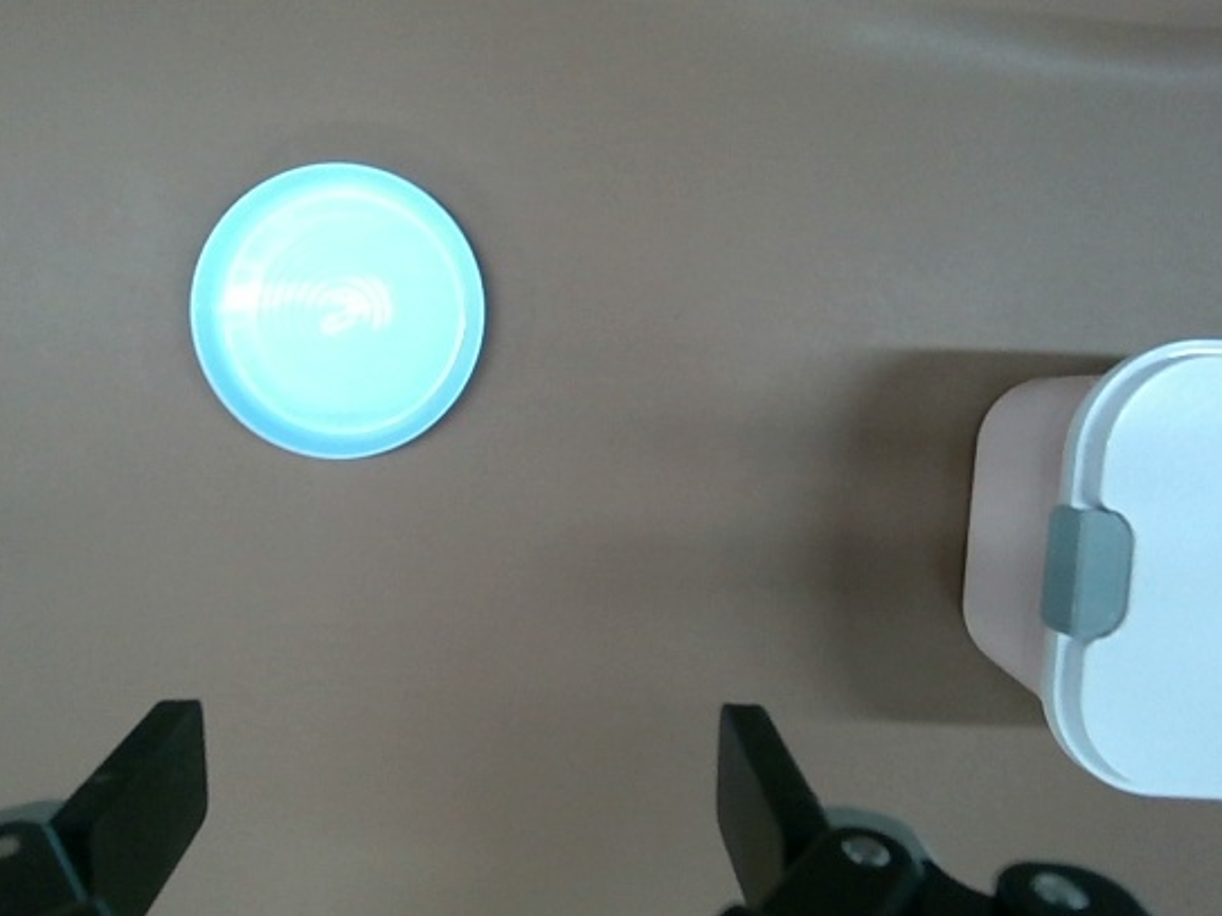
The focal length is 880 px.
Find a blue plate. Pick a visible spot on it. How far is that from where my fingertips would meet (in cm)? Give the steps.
Where the fingertips would meet: at (461, 753), depth ≈ 16.4 cm
Blue plate: at (336, 302), depth ≈ 56.4 cm
Forward = object depth − fingertip depth = 56.4 − 16.4 = 40.0 cm
Right of the fingertips ≈ -10.5 cm
Down from the fingertips ≈ -14.0 cm
Straight-line distance = √(forward² + right² + down²) = √(40.0² + (-10.5)² + (-14.0)²) = 43.7 cm
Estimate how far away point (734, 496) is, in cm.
58.6
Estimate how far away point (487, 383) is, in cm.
57.6
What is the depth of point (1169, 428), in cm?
42.9
